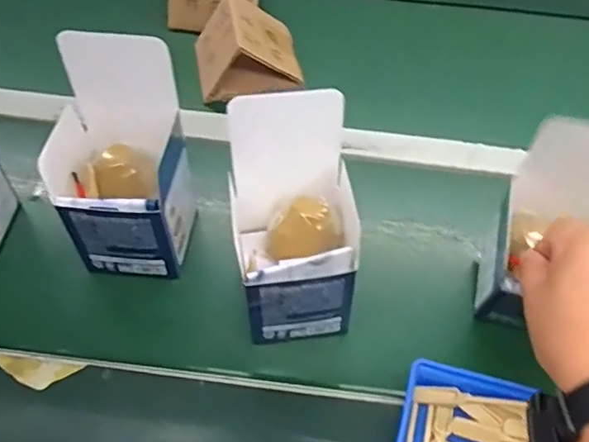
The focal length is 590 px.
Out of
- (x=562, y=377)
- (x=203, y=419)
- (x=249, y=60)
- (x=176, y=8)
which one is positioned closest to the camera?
(x=562, y=377)

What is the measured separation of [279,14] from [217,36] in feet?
0.500

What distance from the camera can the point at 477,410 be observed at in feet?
1.382

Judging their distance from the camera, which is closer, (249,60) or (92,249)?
(92,249)

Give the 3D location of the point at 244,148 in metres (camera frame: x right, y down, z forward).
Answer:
(-0.035, -0.052, 0.426)

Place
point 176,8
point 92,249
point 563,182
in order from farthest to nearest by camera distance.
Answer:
point 176,8 → point 92,249 → point 563,182

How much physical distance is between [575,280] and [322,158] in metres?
0.201

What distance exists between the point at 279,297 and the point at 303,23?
1.569ft

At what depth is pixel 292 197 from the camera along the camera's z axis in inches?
18.26

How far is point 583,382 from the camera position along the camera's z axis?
0.296 metres

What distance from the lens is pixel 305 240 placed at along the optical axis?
448mm

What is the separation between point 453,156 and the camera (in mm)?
615

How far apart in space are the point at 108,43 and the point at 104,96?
0.142 feet

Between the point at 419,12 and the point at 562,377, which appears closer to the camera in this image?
the point at 562,377

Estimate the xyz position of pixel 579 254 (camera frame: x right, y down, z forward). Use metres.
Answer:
(0.162, 0.019, 0.324)

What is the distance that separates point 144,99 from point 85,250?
0.447ft

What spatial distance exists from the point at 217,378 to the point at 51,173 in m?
0.203

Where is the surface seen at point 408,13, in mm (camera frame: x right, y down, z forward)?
(149, -269, 765)

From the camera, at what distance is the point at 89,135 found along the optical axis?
1.568 ft

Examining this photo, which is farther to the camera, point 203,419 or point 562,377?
point 203,419

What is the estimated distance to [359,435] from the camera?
0.427m

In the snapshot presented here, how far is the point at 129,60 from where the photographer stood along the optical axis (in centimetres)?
44.2

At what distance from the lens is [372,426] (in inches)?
16.97
